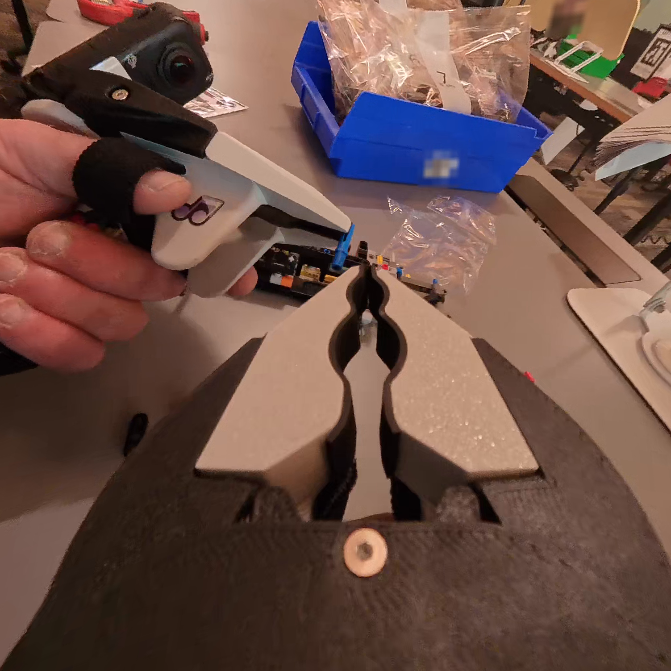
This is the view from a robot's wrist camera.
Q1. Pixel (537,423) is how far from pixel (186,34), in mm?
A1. 257 millimeters

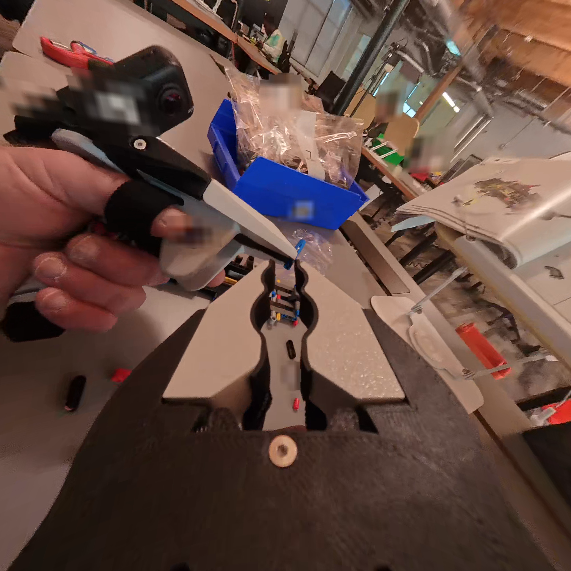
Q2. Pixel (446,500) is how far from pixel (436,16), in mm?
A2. 7231 millimeters

